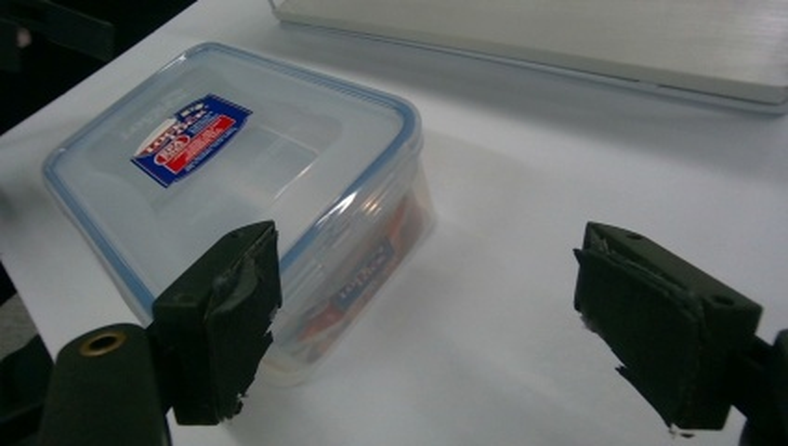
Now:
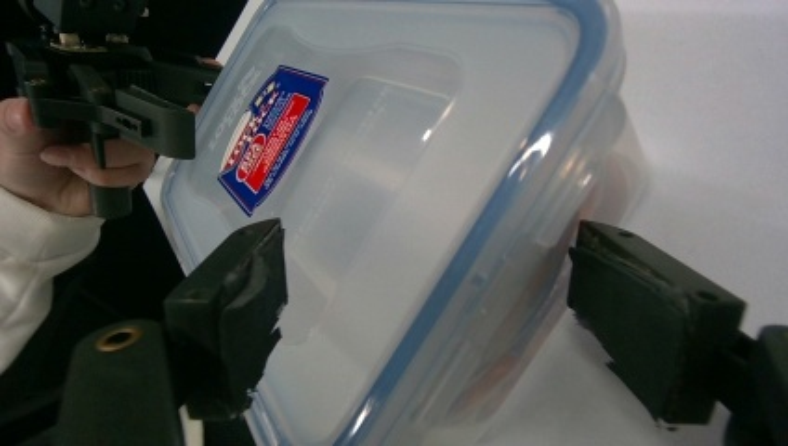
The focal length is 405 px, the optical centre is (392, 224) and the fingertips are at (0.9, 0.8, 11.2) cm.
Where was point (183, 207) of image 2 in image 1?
[75, 178]
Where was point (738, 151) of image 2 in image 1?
[480, 215]
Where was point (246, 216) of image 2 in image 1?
[163, 188]
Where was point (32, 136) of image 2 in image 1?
out of view
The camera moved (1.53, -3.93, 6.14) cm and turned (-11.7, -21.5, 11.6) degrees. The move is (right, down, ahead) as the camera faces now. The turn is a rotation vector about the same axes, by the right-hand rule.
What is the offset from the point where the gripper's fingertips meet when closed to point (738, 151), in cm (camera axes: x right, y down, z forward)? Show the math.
Same point in image 1: (480, 215)
Lens distortion: small
Without the rotation = (480, 215) rotated by (11.7, 21.5, -11.6) degrees = (654, 82)
Parallax in x = 654 - 738 = -84 px
Pixels from centre = 654 - 392 = 262 px
Depth = (focal length * move right - pixels from centre * move ahead) / parallax = (405 * 1.53 - 262 * 6.14) / (-84) = (619.65 - 1608.68) / (-84) = -989.03 / (-84) = 11.8 cm
Right of the camera = (x - centre x) * depth / focal length = (738 - 392) * 11.8 / 405 = 10.1 cm
Down from the camera = (y - centre y) * depth / focal length = (151 - 224) * 11.8 / 405 = -2.1 cm
From the fingertips = (right, down, depth) - fingertips = (10.1, -2.1, 11.8) - (0.9, 0.8, 11.2) = (9.2, -2.9, 0.6) cm
Between the fingers? no
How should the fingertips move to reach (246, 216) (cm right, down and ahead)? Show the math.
Same point in image 1: (163, 188)
Lens distortion: small
Without the rotation = (163, 188) rotated by (11.7, 21.5, -11.6) degrees = (321, 140)
Parallax in y = 140 - 216 = -76 px
Pixels from centre = 140 - 224 = -84 px
Depth = (focal length * move down - pixels from centre * move ahead) / parallax = (405 * (-3.93) - (-84) * 6.14) / (-76) = (-1591.65 - (-515.76)) / (-76) = -1075.89 / (-76) = 14.2 cm
Right of the camera = (x - centre x) * depth / focal length = (246 - 392) * 14.2 / 405 = -5.1 cm
Down from the camera = (y - centre y) * depth / focal length = (216 - 224) * 14.2 / 405 = -0.3 cm
From the fingertips = (right, down, depth) - fingertips = (-5.1, -0.3, 14.2) - (0.9, 0.8, 11.2) = (-6.0, -1.1, 3.0) cm
Between the fingers? no
